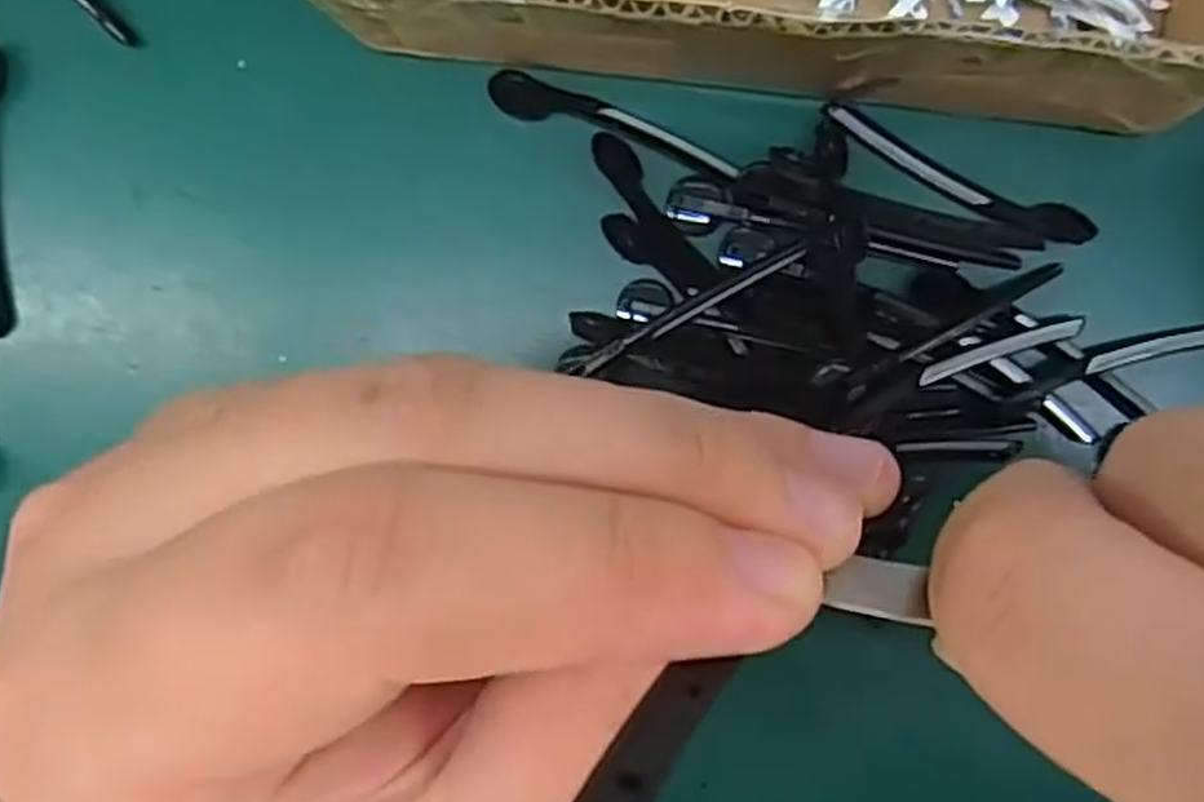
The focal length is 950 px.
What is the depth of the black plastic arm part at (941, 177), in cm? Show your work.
Edge pixels: (826, 115), (1091, 240)
Physical size ≈ 7.5 cm
Size in pixels = √((1091 − 826)² + (240 − 115)²) = 293 px
Distance from the camera = focal length × physical size ÷ size in pixels = 950 × 7.5 ÷ 293 = 24.3 cm
